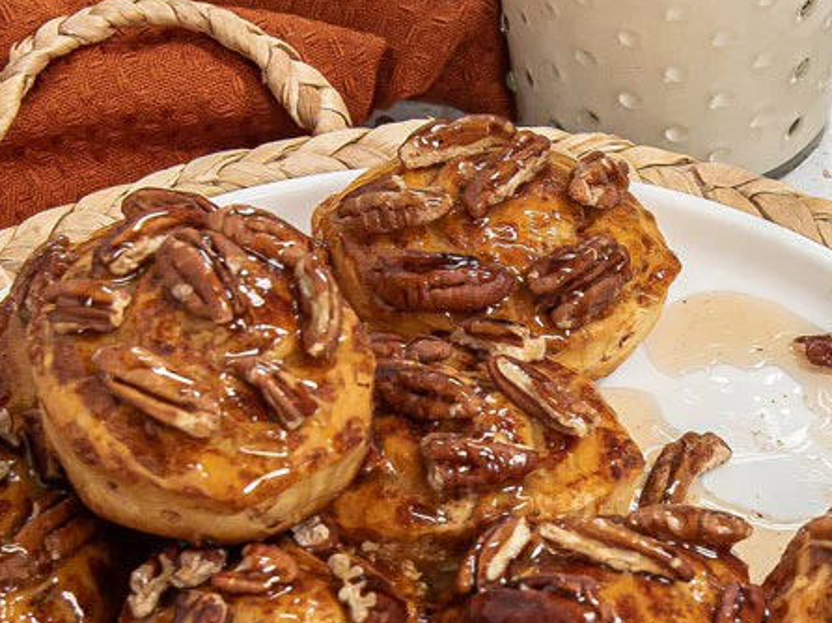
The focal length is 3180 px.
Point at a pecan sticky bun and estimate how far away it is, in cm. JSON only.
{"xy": [500, 243], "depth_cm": 60.7}
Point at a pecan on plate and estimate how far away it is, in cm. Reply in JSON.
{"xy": [437, 280], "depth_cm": 59.8}
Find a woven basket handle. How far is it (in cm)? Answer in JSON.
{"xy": [97, 28], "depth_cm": 68.3}
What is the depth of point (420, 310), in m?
0.598
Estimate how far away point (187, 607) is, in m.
0.536
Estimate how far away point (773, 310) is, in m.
0.645
